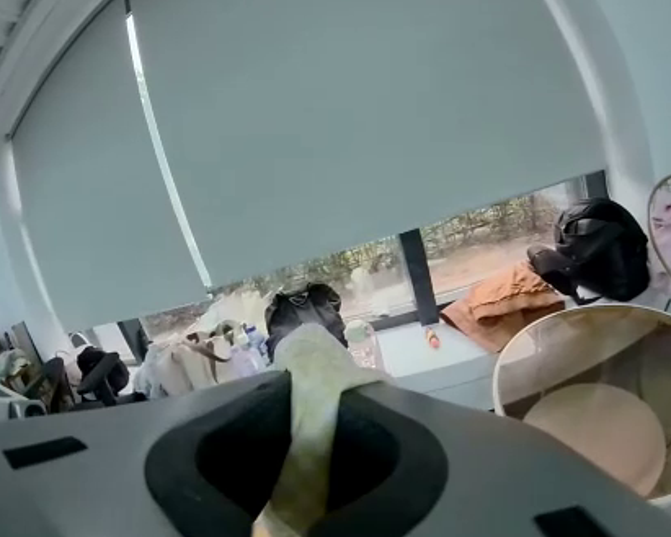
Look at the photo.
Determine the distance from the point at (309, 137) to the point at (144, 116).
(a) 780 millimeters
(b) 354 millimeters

a

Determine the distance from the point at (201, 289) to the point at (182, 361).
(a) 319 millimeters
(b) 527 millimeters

a

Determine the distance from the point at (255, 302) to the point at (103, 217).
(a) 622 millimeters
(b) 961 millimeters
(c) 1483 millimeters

b

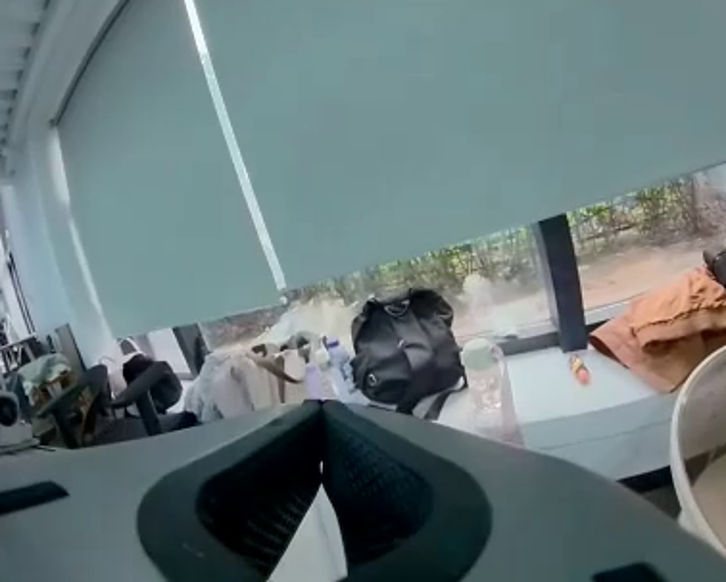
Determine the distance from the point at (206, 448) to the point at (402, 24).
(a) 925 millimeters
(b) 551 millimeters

a

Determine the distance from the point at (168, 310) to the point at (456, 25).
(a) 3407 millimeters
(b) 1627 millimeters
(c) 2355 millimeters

b

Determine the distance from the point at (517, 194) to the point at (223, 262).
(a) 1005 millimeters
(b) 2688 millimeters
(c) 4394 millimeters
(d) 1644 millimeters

a

